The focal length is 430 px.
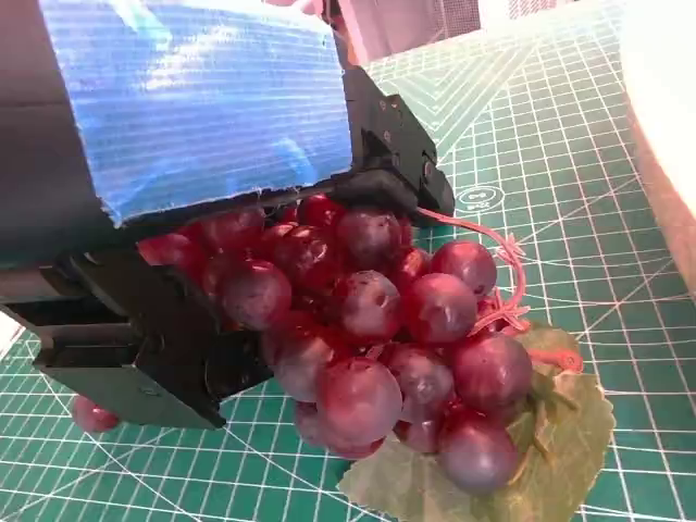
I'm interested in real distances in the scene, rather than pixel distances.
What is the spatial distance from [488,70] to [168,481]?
0.27 m

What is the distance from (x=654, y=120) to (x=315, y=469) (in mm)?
126

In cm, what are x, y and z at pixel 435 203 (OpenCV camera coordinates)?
(3.1, -2.1, 14.9)

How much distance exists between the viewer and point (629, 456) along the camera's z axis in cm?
9.9

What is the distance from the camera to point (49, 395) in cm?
18.4

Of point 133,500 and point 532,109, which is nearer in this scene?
point 133,500

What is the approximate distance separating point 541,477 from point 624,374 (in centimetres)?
4.2

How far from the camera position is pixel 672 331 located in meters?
0.12

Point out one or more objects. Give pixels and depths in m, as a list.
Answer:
- green leaf (560, 448): 0.093 m

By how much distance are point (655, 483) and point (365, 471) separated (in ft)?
0.22

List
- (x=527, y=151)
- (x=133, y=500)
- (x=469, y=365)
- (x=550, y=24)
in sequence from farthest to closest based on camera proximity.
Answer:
(x=550, y=24) → (x=527, y=151) → (x=133, y=500) → (x=469, y=365)

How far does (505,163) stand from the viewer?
19.2 centimetres

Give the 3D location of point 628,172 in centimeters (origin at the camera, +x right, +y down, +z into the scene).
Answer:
(10.9, -3.5, 16.4)

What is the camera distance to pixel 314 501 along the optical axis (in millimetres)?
115

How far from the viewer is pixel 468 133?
0.724 feet

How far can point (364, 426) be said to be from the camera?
0.274ft

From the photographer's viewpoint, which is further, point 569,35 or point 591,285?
point 569,35

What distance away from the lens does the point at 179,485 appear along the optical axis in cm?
13.3
